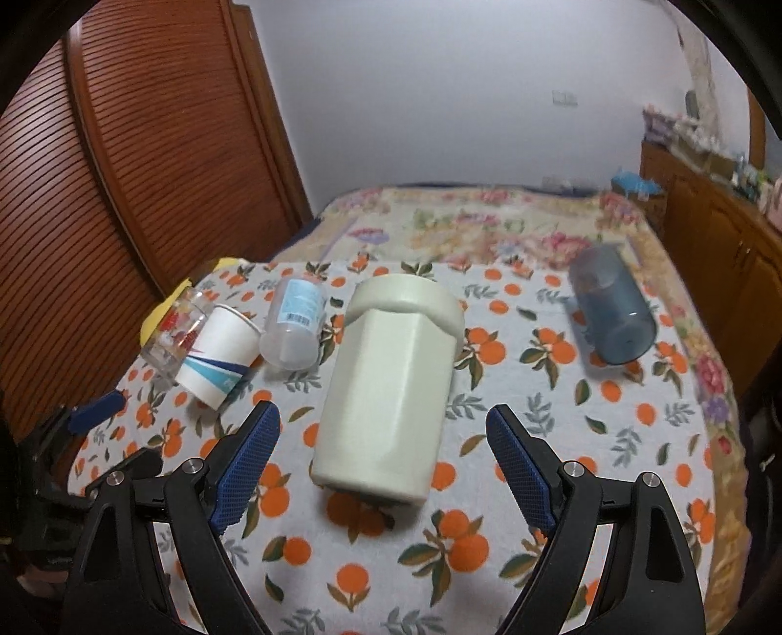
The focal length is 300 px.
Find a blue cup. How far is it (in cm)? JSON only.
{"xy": [611, 313], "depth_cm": 18.7}
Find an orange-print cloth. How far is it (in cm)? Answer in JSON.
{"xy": [489, 562], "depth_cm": 13.2}
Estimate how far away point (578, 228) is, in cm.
84.8
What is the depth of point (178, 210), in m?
0.722
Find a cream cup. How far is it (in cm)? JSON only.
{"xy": [391, 391], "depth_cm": 15.5}
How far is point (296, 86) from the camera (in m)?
1.593
